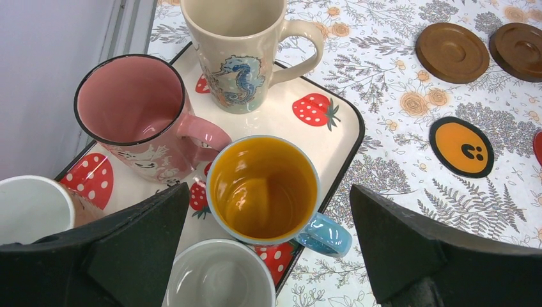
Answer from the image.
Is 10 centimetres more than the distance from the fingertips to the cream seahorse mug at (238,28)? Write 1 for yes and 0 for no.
0
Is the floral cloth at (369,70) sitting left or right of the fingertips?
right
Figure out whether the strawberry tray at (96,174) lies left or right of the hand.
left
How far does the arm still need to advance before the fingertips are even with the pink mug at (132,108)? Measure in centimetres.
13.5
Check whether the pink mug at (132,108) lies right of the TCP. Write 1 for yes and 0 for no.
0
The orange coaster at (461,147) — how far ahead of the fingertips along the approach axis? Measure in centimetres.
16.2
